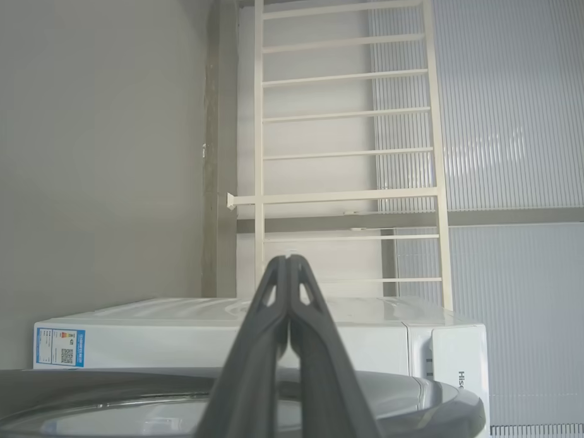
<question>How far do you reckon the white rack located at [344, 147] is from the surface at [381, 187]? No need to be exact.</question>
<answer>21 centimeters</answer>
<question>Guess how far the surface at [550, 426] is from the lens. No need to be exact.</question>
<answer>109 centimeters</answer>
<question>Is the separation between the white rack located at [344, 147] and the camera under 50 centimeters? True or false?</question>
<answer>false</answer>
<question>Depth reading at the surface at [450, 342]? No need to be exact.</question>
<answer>44 centimeters</answer>
